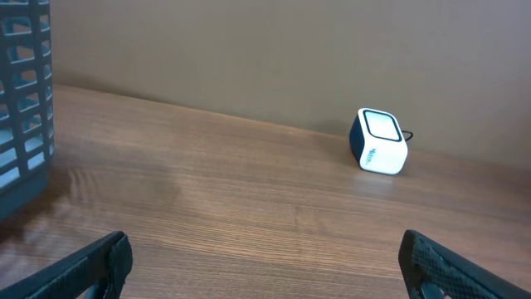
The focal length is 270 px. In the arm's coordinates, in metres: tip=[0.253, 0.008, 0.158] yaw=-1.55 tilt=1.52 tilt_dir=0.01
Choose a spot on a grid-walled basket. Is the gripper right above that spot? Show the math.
Grid-walled basket: at (26, 111)
Spot straight below the gripper: below the picture
Error right in the picture ≈ -0.219 m
Error up in the picture ≈ 0.173 m
Picture right, in the arm's axes = (cos(yaw), sin(yaw)) = (cos(-1.55), sin(-1.55)) = (0.021, -1.000)
Picture up, in the arm's axes = (-sin(yaw), cos(yaw)) = (1.000, 0.021)
Move = error right × picture right + error up × picture up = -0.219 × (0.021, -1.000) + 0.173 × (1.000, 0.021) = (0.168, 0.223) m
Target = tip + move = (0.253, 0.008) + (0.168, 0.223) = (0.421, 0.231) m
Length of the move = √(0.168² + 0.223²) = 0.279 m
Lined up (within 0.02 m)? 0.279 ≥ 0.02, so no
